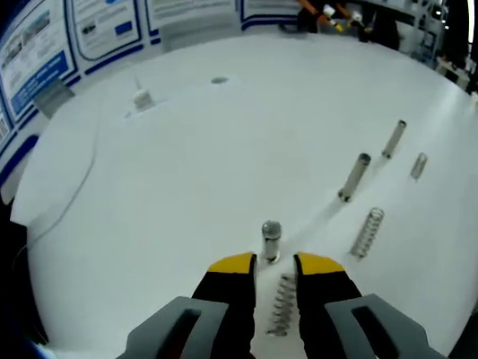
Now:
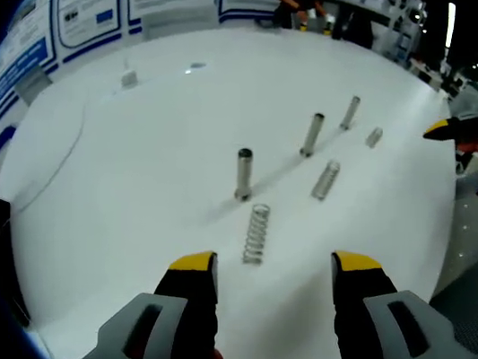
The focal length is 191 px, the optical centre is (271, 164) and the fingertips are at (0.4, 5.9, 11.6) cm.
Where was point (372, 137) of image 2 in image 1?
[417, 167]
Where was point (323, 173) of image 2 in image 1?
[364, 223]
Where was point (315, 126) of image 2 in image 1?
[358, 170]
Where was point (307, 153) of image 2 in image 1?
[346, 197]
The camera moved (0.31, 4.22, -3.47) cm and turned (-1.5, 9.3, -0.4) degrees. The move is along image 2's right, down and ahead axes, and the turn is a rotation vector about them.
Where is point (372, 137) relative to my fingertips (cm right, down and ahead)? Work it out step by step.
In image 1: (417, 167)
Lens distortion: too large to triangulate
Depth ≈ 27.3 cm
Right of the camera ≈ 16.3 cm
Down from the camera ≈ -4.3 cm
From the fingertips = (right, down, depth) - fingertips = (16.3, -4.3, 27.3) - (0.4, 5.9, 11.6) = (15.9, -10.2, 15.7) cm
If I closed now, would that point be between the fingertips? no
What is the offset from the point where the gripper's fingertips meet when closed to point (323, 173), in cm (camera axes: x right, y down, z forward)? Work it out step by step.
In image 1: (364, 223)
Lens distortion: too large to triangulate
Depth ≈ 20.7 cm
Right of the camera ≈ 5.8 cm
Down from the camera ≈ 1.0 cm
From the fingertips = (right, down, depth) - fingertips = (5.8, 1.0, 20.7) - (0.4, 5.9, 11.6) = (5.4, -4.9, 9.1) cm
If I closed now, would that point be between the fingertips? no
